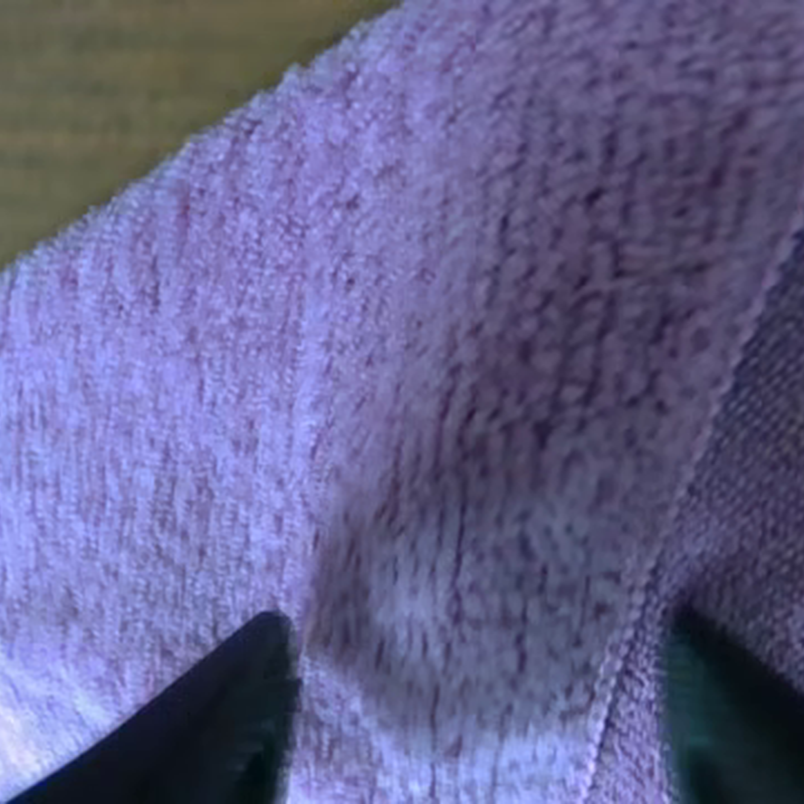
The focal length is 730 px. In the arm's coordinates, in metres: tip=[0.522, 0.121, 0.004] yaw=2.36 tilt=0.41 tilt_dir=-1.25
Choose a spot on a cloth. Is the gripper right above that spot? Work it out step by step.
Cloth: at (646, 309)
Spot straight below the gripper: (479, 646)
Gap right in the image ≈ 0.019 m
Gap up in the image ≈ 0.047 m
Image right, in the arm's axes = (cos(yaw), sin(yaw)) = (cos(2.36), sin(2.36)) = (-0.710, 0.704)
Image up, in the arm's axes = (-sin(yaw), cos(yaw)) = (-0.704, -0.710)
Move = gap right × image right + gap up × image up = 0.019 × (-0.710, 0.704) + 0.047 × (-0.704, -0.710) = (-0.047, -0.020) m
New position = tip + move = (0.522, 0.121) + (-0.047, -0.020) = (0.475, 0.101) m
Length of the move = √((-0.047)² + (-0.020)²) = 0.051 m
Lined up (within 0.02 m)? 0.051 ≥ 0.02, so no
